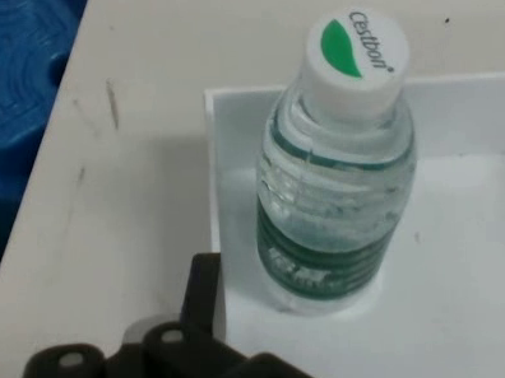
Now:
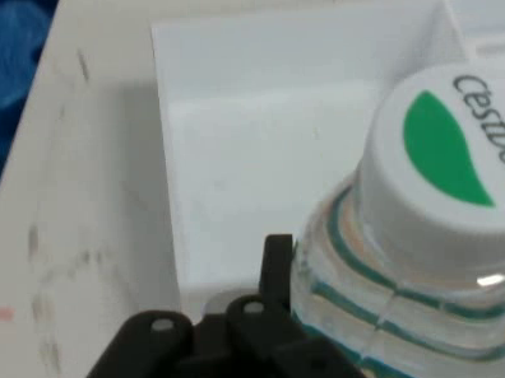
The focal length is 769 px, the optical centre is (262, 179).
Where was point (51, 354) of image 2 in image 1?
out of view
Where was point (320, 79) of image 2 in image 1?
[429, 151]
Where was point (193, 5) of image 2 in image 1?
[262, 20]
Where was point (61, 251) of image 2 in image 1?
out of view
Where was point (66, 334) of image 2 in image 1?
out of view
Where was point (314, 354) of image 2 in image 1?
on the gripper
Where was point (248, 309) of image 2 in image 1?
on the gripper
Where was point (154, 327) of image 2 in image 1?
on the gripper
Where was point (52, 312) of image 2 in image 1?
out of view
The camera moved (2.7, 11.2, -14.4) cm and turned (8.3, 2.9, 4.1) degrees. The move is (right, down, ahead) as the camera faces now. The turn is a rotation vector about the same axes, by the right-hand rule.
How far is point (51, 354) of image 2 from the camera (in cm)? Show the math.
Match in image 1: out of view, so can't triangulate
Estimated depth ≈ 44.5 cm
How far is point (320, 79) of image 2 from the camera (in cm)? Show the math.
Match in image 1: (429, 151)
Lens distortion: small
Corrected for the turn = (429, 151) rotated by (-8.3, -2.9, -4.1) degrees = (391, 252)
Shift in y = 252 − 79 = 173 px
Pixels from centre = 252 − 179 = 73 px
Depth = (focal length × move down − pixels from centre × move ahead) / shift = (769 × 11.2 − 73 × (-14.4)) / 173 = (8612.8 − (-1051.2)) / 173 = 9664 / 173 = 55.9 cm
